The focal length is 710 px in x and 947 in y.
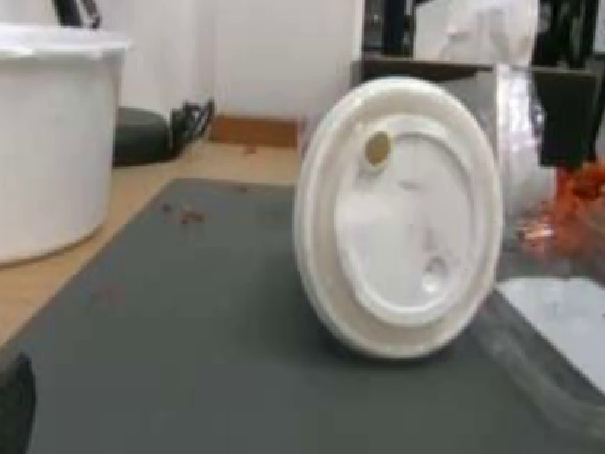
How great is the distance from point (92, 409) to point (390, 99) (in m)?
0.151

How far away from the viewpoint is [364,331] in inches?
11.65

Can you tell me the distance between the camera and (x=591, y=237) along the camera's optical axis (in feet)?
1.376

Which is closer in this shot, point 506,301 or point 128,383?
point 128,383

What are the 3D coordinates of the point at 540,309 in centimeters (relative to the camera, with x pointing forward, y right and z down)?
(36.4, 12.0, 3.2)

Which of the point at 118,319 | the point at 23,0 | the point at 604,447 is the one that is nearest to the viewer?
the point at 604,447

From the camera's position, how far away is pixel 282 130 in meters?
0.773

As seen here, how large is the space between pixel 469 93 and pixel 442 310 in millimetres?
200

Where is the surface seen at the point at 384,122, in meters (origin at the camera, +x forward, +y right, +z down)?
(0.291, 0.033, -0.031)

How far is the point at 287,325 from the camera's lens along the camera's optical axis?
335 mm

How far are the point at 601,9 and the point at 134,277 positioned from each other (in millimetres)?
2376

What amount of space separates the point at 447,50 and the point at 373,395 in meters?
0.515

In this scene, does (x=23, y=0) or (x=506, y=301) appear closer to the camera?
(x=506, y=301)

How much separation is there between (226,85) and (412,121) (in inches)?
19.87

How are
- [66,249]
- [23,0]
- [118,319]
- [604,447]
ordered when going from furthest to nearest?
1. [23,0]
2. [66,249]
3. [118,319]
4. [604,447]

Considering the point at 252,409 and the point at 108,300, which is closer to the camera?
the point at 252,409

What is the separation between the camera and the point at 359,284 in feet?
0.944

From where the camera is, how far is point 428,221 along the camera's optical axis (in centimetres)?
29.5

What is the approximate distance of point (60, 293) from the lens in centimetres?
35.6

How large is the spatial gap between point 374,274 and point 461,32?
49.9 centimetres

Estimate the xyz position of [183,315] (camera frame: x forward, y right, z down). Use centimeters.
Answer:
(33.9, -5.8, 3.2)

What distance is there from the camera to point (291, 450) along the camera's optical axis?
0.241m

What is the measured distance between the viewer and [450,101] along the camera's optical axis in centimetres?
30.3
